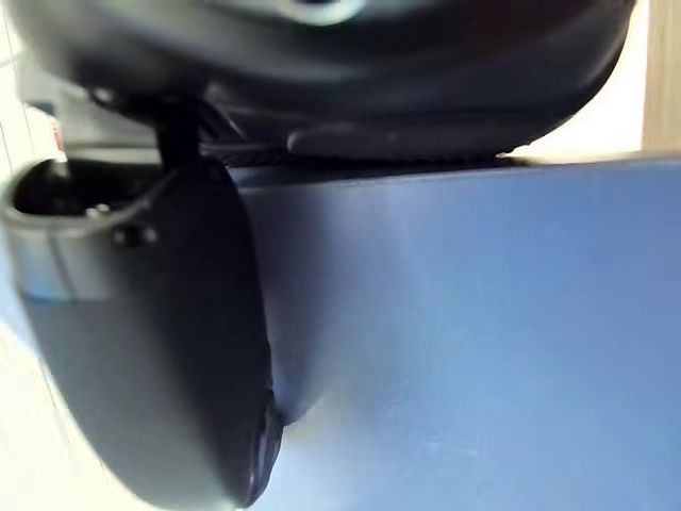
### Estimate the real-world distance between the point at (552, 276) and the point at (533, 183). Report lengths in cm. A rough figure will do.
2 cm.

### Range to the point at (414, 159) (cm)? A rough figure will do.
6 cm.

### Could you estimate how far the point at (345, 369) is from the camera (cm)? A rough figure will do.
8 cm.

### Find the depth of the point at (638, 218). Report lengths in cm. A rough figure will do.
6 cm.

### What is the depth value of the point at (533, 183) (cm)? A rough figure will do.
6 cm.

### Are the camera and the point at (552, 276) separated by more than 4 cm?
Yes.

